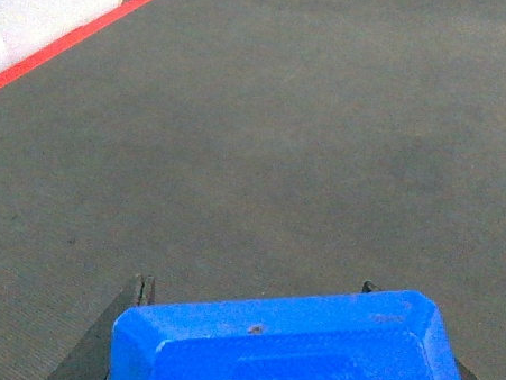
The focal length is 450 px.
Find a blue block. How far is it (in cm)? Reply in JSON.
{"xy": [358, 365], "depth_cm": 5.9}
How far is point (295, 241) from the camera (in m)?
0.383
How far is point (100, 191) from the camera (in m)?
0.444
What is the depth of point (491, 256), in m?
0.361
